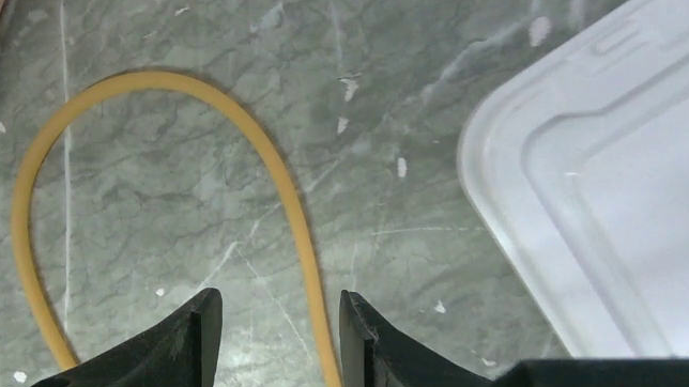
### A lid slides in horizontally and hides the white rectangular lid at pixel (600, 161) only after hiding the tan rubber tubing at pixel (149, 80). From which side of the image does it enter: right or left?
left

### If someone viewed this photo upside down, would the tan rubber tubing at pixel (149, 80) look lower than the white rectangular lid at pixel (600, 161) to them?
yes

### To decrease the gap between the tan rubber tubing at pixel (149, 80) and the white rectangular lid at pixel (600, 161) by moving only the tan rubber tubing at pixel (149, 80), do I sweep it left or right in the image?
right

